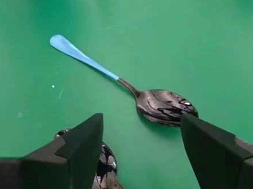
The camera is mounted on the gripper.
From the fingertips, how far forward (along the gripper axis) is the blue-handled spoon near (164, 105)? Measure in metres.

0.066

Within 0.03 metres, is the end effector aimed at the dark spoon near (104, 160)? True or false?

False

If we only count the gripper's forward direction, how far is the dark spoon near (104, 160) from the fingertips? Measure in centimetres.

3.1

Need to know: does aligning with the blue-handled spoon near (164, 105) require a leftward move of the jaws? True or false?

False

